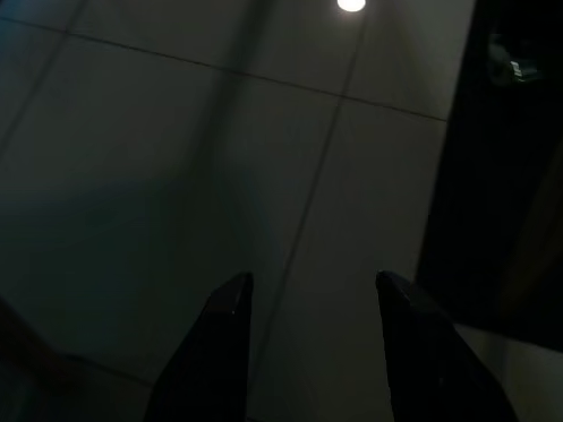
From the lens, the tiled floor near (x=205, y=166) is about 0.816 metres away.
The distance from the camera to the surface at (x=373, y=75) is 0.861 metres.
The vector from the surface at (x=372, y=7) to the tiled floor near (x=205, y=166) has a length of 0.459 metres.
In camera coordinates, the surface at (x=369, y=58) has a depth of 0.873 metres.
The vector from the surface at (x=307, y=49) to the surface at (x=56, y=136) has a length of 0.501 metres.
